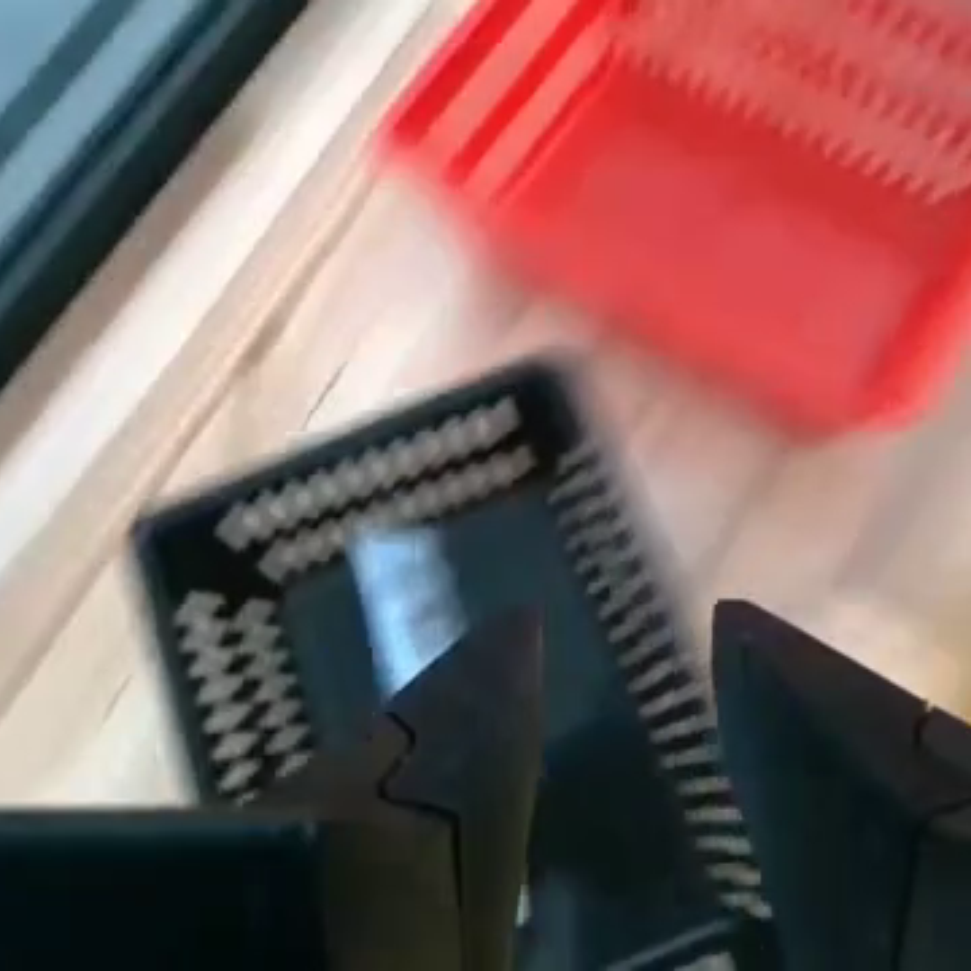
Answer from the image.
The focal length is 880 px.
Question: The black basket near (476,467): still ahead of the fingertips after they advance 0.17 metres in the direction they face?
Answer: No

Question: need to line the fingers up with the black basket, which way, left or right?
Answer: From what I can see, left.

